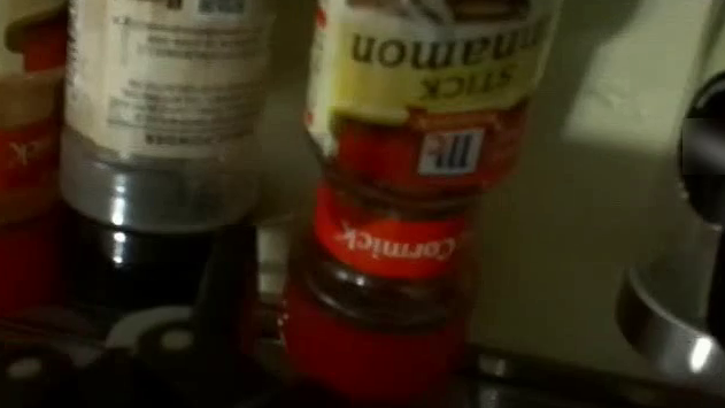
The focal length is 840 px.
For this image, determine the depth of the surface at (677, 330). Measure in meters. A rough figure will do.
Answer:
0.17 meters.
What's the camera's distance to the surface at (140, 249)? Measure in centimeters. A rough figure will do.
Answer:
18 centimeters.
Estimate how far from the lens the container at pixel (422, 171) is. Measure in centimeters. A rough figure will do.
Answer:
15 centimeters.
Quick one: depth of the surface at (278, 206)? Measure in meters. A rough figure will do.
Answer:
0.21 meters.
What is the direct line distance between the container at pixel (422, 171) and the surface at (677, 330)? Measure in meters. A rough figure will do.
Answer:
0.06 meters.
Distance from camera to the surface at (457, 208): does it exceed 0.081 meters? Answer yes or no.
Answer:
Yes.
